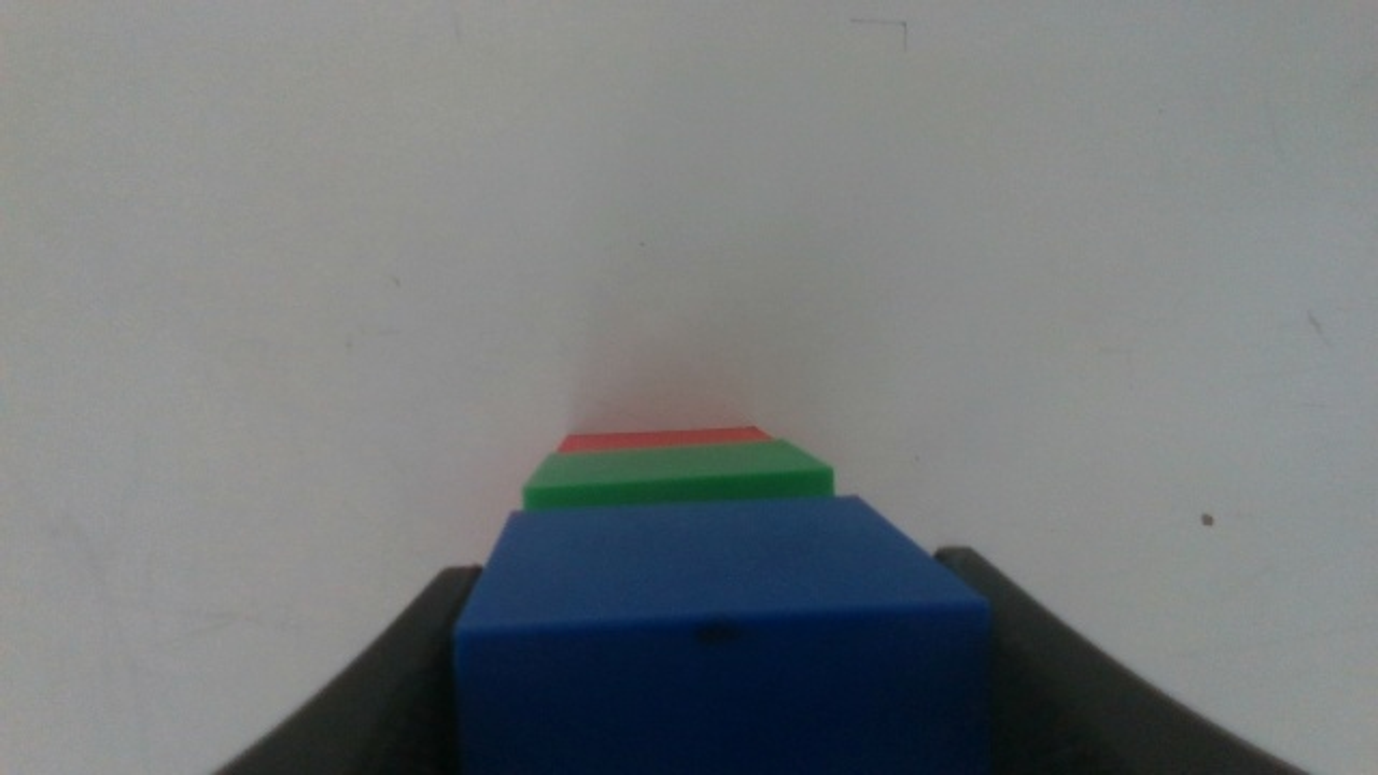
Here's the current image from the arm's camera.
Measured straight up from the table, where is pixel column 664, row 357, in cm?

0.0

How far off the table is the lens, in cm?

25.3

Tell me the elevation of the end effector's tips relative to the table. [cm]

13.5

